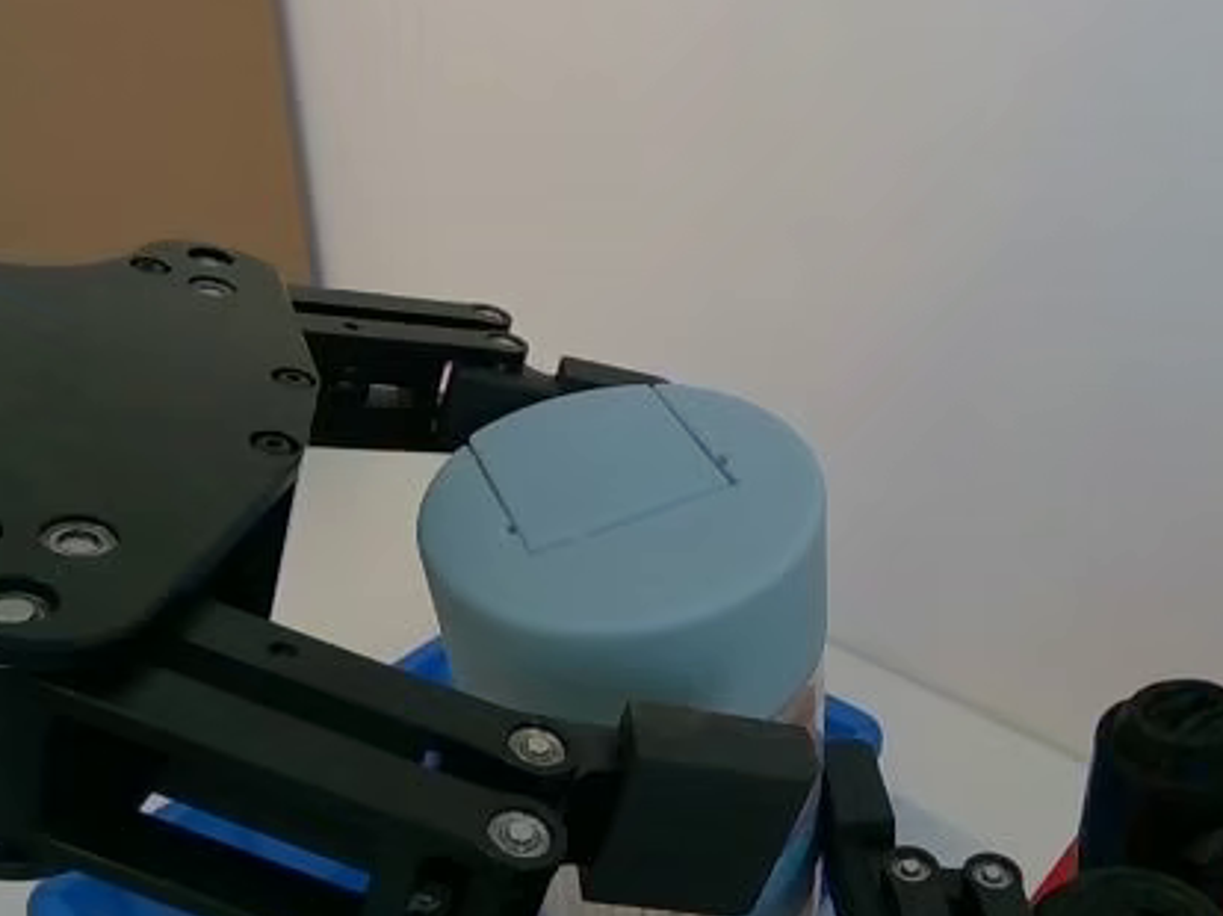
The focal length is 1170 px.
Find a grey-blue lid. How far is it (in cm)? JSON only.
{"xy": [624, 536], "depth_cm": 13.2}
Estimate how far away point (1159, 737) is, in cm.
27.8
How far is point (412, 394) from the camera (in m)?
0.170
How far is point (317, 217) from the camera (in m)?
0.798
